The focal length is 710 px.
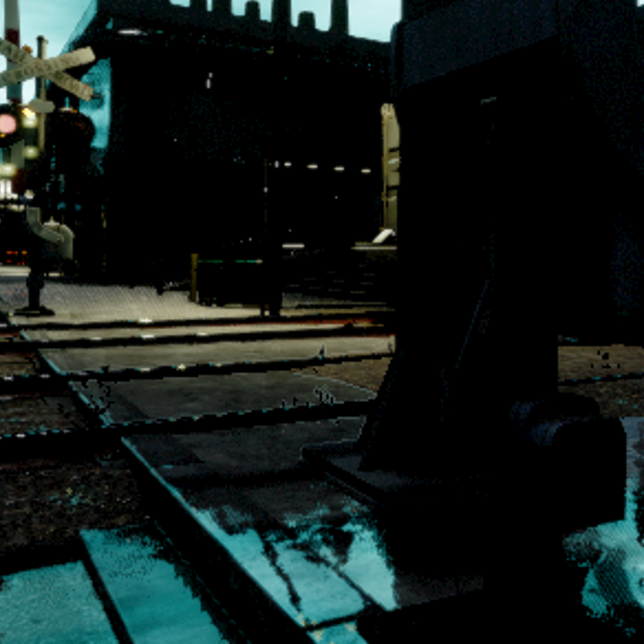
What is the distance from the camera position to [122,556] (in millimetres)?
3341

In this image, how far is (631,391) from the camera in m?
6.37

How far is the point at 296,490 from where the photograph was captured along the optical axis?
12.2ft

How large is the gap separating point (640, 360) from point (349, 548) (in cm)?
644

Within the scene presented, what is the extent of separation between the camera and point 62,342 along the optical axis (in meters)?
8.57

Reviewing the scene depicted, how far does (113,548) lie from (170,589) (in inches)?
20.7

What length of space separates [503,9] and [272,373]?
5.69 metres

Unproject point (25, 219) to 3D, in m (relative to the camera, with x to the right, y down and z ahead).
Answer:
(-5.41, -1.90, 12.43)

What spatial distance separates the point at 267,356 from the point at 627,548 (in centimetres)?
570

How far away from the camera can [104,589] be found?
10.0 ft

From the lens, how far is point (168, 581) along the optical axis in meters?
3.12

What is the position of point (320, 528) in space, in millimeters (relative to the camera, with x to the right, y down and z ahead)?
(-17, 881, 3242)

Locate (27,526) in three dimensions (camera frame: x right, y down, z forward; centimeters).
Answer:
(-148, 100, 362)

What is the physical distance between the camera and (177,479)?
3.75 m

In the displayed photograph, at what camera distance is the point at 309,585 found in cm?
264

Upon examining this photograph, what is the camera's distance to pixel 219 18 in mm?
26041
